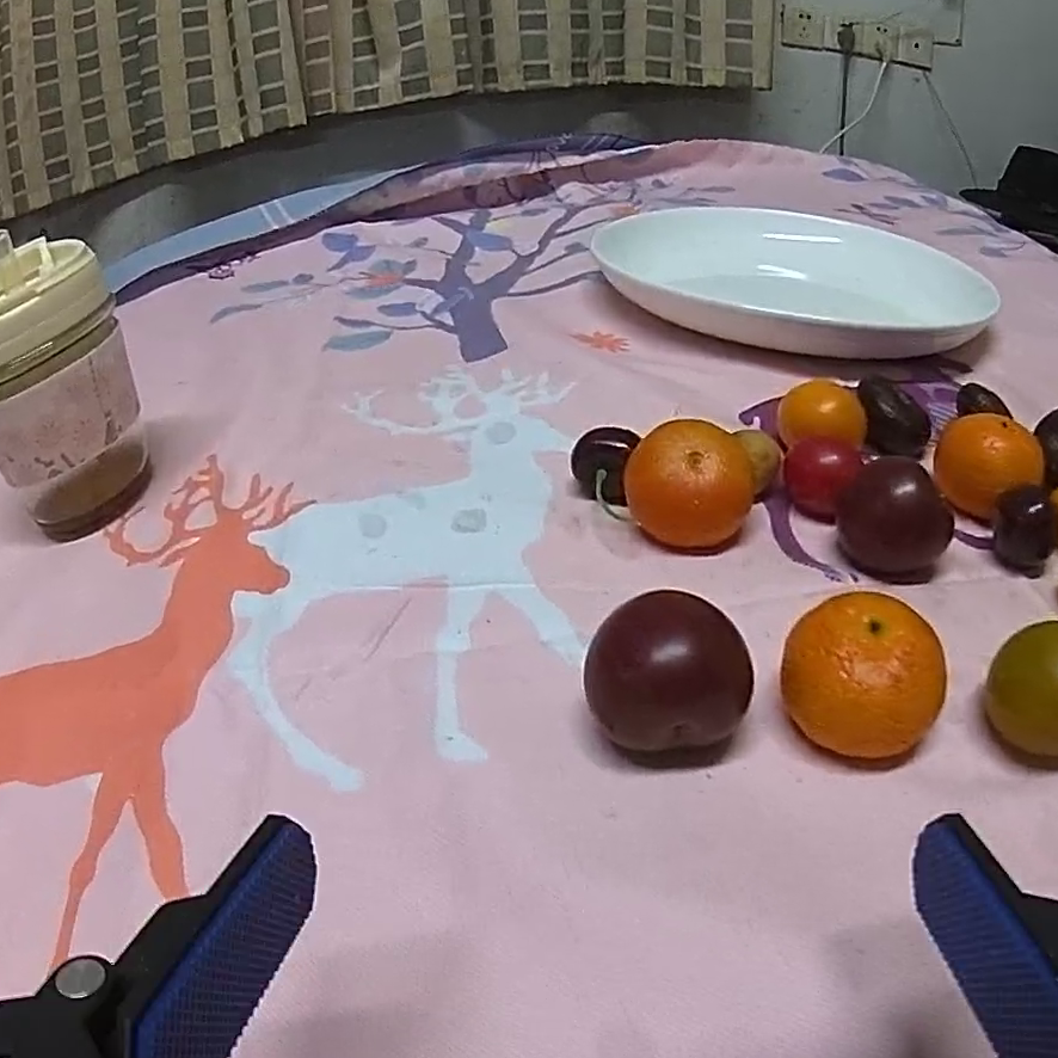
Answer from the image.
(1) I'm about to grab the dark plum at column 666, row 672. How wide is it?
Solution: About 41 millimeters.
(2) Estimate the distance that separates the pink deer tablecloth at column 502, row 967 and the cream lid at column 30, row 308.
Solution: About 286 millimeters.
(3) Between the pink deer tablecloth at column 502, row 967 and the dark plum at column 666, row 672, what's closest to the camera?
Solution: The pink deer tablecloth.
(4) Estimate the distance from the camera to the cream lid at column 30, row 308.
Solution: About 199 millimeters.
